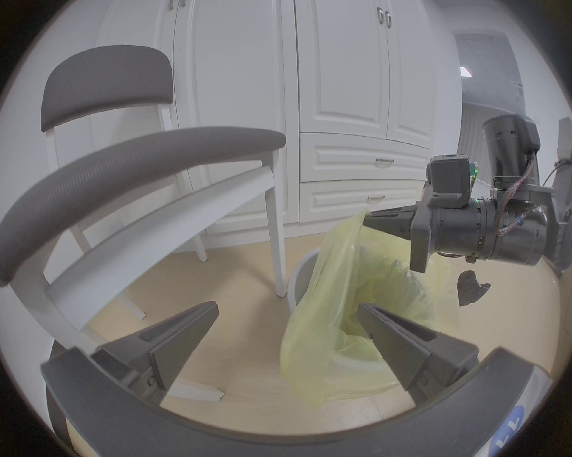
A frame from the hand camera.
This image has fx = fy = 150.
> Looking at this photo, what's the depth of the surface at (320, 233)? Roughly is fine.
74cm, roughly.
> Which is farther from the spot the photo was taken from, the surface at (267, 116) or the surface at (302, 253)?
The surface at (302, 253) is more distant.
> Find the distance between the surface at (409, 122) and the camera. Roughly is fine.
The camera is 50cm from the surface at (409, 122).
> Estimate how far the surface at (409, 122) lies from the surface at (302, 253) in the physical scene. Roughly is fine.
Approximately 79cm.
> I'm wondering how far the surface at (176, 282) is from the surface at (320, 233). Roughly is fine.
66cm
